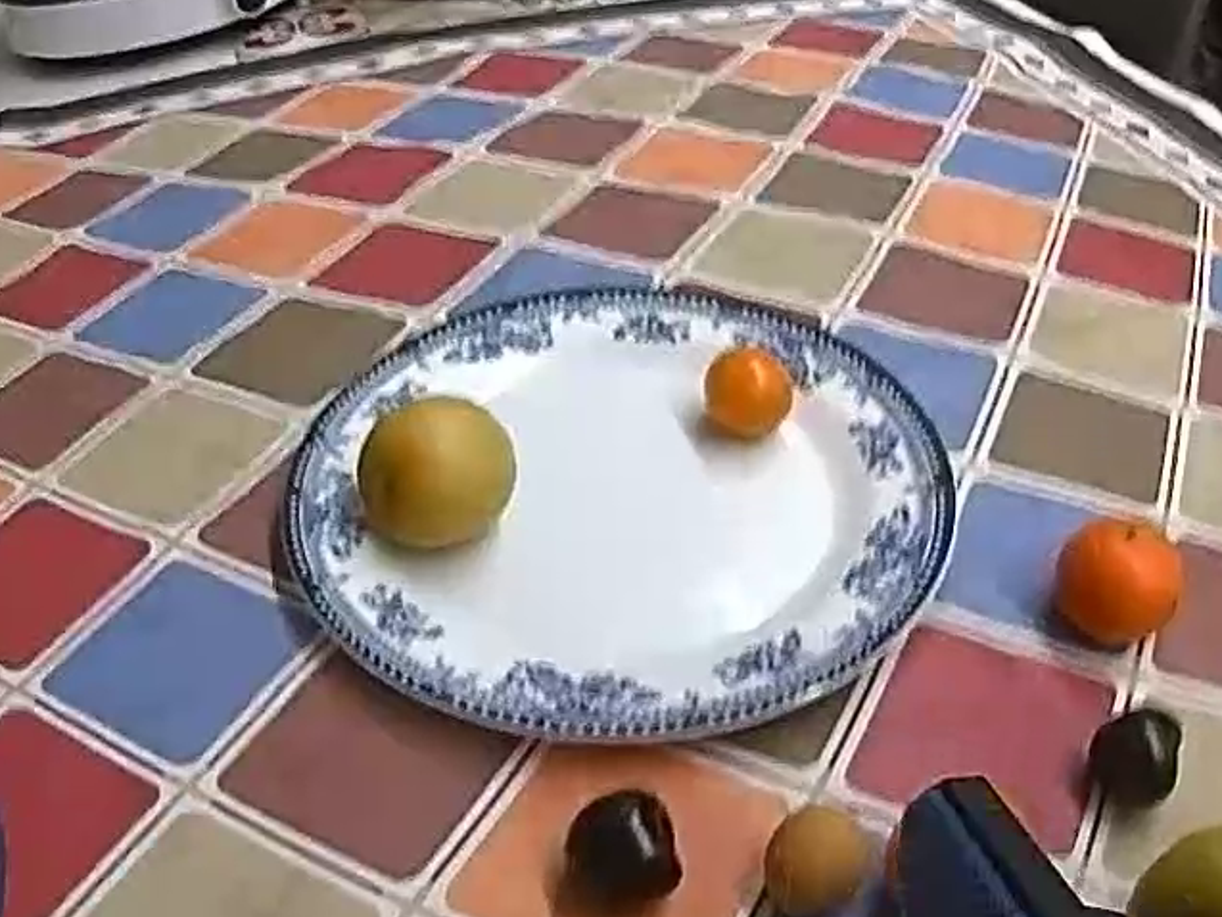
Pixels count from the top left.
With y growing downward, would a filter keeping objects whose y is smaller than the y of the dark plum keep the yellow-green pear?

Yes.

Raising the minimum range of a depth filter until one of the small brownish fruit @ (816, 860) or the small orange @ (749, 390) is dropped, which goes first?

The small brownish fruit.

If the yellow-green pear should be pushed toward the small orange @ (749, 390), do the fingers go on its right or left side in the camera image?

Left.

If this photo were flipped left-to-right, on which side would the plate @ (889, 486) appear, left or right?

Left.

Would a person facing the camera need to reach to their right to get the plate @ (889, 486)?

No.

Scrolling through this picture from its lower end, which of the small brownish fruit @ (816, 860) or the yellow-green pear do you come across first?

The small brownish fruit.

